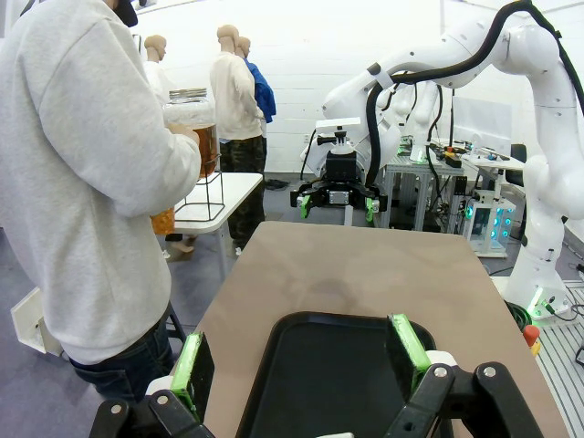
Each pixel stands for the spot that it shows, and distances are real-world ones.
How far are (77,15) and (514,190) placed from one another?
4401 mm

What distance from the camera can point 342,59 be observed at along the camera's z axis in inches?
141.21

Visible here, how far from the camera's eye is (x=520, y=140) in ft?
11.698

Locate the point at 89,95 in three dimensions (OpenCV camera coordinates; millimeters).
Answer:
(-229, -154, 285)

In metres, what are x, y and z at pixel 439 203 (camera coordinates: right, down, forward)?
(1.240, -0.292, 2.737)

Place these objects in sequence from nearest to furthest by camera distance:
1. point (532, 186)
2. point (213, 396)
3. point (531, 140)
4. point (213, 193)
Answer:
point (213, 396), point (532, 186), point (213, 193), point (531, 140)

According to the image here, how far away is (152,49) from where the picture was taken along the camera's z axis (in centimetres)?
188.9

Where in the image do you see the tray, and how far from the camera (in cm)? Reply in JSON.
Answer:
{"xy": [319, 374], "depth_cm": 44.9}

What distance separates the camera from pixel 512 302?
73.8 cm

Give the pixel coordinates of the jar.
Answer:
[193,128]

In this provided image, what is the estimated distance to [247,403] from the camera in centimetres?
38.6

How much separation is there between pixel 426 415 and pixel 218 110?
2.303 metres

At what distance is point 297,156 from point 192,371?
165.84 inches

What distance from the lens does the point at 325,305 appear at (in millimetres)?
603

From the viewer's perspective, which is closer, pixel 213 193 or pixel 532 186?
pixel 532 186

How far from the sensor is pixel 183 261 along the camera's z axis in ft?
7.765

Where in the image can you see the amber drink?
[162, 220]

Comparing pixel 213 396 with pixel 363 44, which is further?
pixel 363 44

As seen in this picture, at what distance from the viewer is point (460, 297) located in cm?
62.2

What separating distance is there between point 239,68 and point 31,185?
6.616 ft
